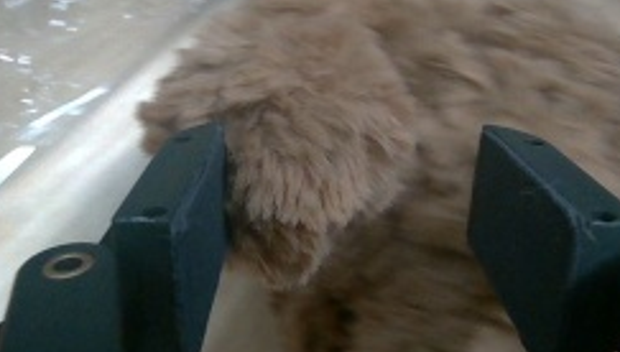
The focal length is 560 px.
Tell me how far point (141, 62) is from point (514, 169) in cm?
19.1

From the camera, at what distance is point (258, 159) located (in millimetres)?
112

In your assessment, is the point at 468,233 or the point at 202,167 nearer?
the point at 202,167

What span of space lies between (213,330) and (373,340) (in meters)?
0.074

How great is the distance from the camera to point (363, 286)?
14.3 cm

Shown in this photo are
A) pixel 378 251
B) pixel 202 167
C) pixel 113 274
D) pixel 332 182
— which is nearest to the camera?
pixel 113 274

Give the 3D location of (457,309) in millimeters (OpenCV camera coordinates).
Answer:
(33, 30, 127)

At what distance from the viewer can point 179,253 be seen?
3.00 inches

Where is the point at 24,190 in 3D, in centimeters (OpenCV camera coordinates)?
(-10.7, 0.5, 20.6)

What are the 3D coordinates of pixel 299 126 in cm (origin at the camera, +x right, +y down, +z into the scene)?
(-0.2, -1.0, 11.6)

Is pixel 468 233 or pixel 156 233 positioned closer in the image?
pixel 156 233

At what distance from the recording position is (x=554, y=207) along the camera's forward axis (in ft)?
0.261

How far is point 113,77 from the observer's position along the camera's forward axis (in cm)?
23.6

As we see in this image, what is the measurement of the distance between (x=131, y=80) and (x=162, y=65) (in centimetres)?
1.5

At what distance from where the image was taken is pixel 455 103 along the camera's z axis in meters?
0.148

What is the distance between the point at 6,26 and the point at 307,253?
204 mm

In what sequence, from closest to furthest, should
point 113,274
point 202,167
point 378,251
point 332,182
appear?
1. point 113,274
2. point 202,167
3. point 332,182
4. point 378,251

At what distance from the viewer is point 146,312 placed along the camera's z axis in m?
0.078

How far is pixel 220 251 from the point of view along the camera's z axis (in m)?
0.102

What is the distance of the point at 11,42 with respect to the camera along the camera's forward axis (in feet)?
0.774

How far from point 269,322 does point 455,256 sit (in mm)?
89

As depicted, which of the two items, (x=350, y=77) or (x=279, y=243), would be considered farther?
(x=350, y=77)

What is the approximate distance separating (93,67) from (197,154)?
167mm
